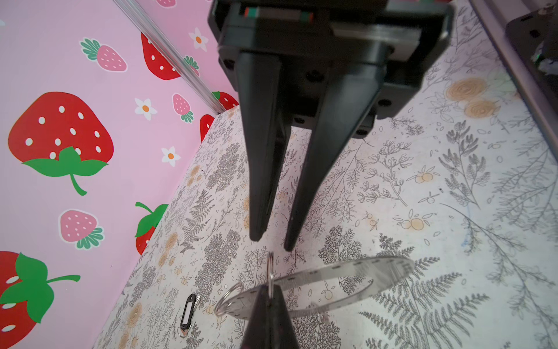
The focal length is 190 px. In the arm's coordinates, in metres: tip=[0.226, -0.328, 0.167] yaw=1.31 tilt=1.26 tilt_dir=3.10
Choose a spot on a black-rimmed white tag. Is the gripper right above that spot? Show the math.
Black-rimmed white tag: at (190, 302)
Where the gripper would land: (361, 331)
Offset right in the image ≈ -0.264 m
Offset up in the image ≈ 0.058 m
Image right, in the arm's axes = (cos(yaw), sin(yaw)) = (cos(1.31), sin(1.31)) = (0.258, 0.966)
Image up, in the arm's axes = (-sin(yaw), cos(yaw)) = (-0.966, 0.258)
Move = offset right · image right + offset up · image up = -0.264 · (0.258, 0.966) + 0.058 · (-0.966, 0.258) = (-0.124, -0.240) m
Goal = tip + move = (0.226, -0.328) + (-0.124, -0.240) = (0.102, -0.568) m
Distance to move = √((-0.124)² + (-0.240)²) = 0.270 m
Lined up (within 0.02 m)? 0.270 ≥ 0.02, so no
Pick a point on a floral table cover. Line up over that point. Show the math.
Floral table cover: at (440, 192)
Where the gripper would land: (361, 331)
Offset right in the image ≈ 0.121 m
Offset up in the image ≈ 0.110 m
Image right, in the arm's axes = (cos(yaw), sin(yaw)) = (cos(1.31), sin(1.31)) = (0.258, 0.966)
Image up, in the arm's axes = (-sin(yaw), cos(yaw)) = (-0.966, 0.258)
Move = offset right · image right + offset up · image up = 0.121 · (0.258, 0.966) + 0.110 · (-0.966, 0.258) = (-0.075, 0.145) m
Goal = tip + move = (0.226, -0.328) + (-0.075, 0.145) = (0.151, -0.183) m
Distance to move = √((-0.075)² + 0.145²) = 0.163 m
Lined up before the move (within 0.02 m)? 0.163 ≥ 0.02, so no
